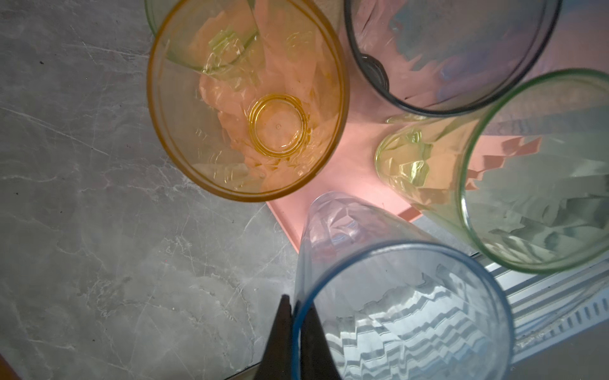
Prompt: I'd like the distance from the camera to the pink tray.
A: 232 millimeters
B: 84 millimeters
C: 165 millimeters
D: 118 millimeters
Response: A: 232 millimeters

